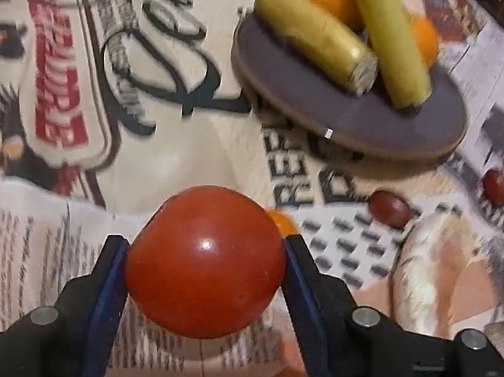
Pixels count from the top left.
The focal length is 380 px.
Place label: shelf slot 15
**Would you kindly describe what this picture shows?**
A gripper holds a round, shiny red tomato above a cloth printed with lettering, with a dark plate of yellow and orange items and a few other small objects nearby.

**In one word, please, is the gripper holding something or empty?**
Holding

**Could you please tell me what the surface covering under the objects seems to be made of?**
It seems to be made of printed fabric.

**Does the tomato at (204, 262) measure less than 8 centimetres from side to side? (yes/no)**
yes

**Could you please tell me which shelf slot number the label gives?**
The label gives shelf slot 15.

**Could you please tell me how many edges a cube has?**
A cube has 12 edges.

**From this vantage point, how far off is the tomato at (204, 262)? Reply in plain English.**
The tomato at (204, 262) lies at roughly 9.5 centimetres from the camera.

